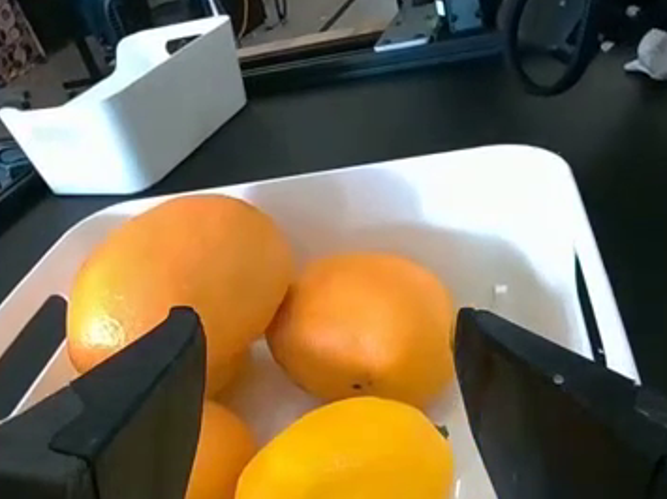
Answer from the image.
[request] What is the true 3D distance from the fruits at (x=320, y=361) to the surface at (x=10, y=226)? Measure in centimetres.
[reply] about 38.6 centimetres
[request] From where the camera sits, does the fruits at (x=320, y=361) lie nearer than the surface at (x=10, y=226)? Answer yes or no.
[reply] yes
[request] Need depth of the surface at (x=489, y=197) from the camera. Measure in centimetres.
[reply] about 21.6 centimetres
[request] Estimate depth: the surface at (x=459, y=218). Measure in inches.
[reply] about 8.8 inches
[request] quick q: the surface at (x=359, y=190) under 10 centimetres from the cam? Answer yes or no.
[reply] no
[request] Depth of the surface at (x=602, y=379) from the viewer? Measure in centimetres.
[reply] about 8.0 centimetres
